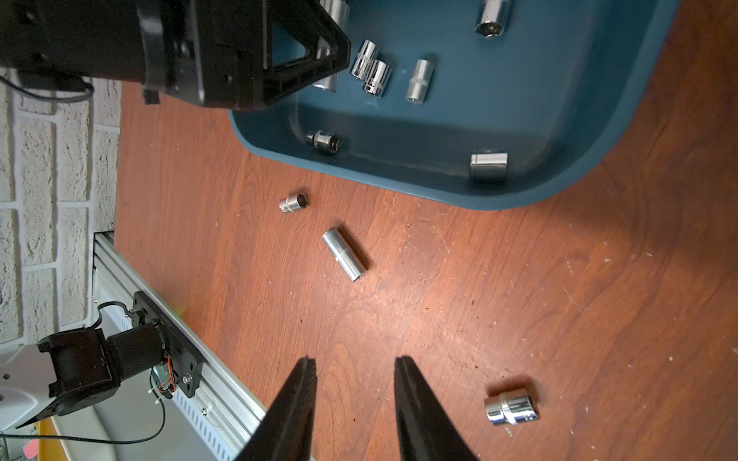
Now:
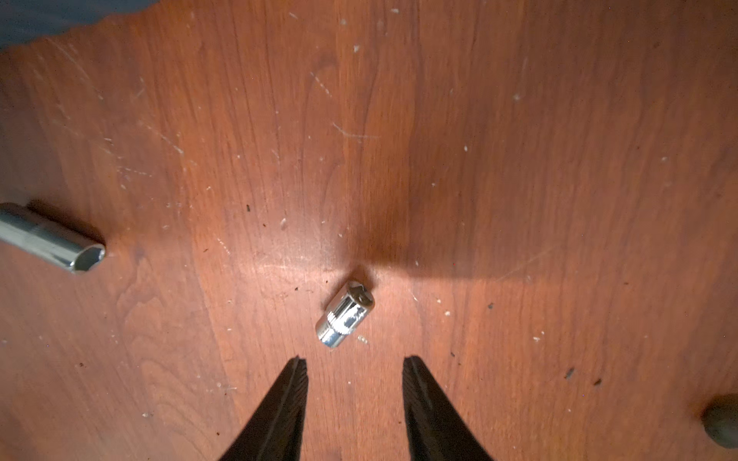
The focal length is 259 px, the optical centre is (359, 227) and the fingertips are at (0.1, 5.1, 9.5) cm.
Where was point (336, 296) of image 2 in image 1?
[511, 392]
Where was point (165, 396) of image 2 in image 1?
[337, 371]
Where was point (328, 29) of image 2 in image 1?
[591, 241]
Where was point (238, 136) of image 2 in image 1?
[491, 263]
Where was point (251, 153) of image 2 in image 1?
[495, 276]
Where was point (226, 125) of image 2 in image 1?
[487, 254]
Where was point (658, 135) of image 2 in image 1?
out of view
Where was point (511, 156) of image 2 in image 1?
[713, 386]
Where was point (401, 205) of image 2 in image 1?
[593, 363]
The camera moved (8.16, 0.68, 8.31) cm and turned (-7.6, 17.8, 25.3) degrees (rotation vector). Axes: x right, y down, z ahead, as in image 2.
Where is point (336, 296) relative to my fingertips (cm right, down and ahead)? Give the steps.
In image 1: (511, 392)
Lens distortion: small
Corrected for the turn = (511, 392) rotated by (7.6, -17.8, -25.3) degrees = (451, 281)
Shift in x = 451 − 336 = 115 px
Pixels from centre = 451 − 359 = 92 px
Depth = (focal length × move right − pixels from centre × move ahead) / shift = (259 × 8.16 − 92 × 8.31) / 115 = (2113.44 − 764.52) / 115 = 1348.92 / 115 = 11.7 cm
Right of the camera ≈ -1.0 cm
Down from the camera ≈ 2.9 cm
Offset = (right, down, depth) − fingertips = (-1.0, 2.9, 11.7) − (0.1, 5.1, 9.5) = (-1.1, -2.2, 2.2) cm
Would the fingertips close on that exact spot? no
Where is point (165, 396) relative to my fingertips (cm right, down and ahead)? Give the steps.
In image 1: (337, 371)
Lens distortion: small
Corrected for the turn = (337, 371) rotated by (7.6, -17.8, -25.3) degrees = (315, 347)
Shift in x = 315 − 165 = 150 px
Pixels from centre = 315 − 359 = -44 px
Depth = (focal length × move right − pixels from centre × move ahead) / shift = (259 × 8.16 − (-44) × 8.31) / 150 = (2113.44 − (-365.64)) / 150 = 2479.08 / 150 = 16.5 cm
Right of the camera ≈ -12.4 cm
Down from the camera ≈ 10.0 cm
Offset = (right, down, depth) − fingertips = (-12.4, 10.0, 16.5) − (0.1, 5.1, 9.5) = (-12.5, 4.9, 7.0) cm
Would the fingertips close on that exact spot? no
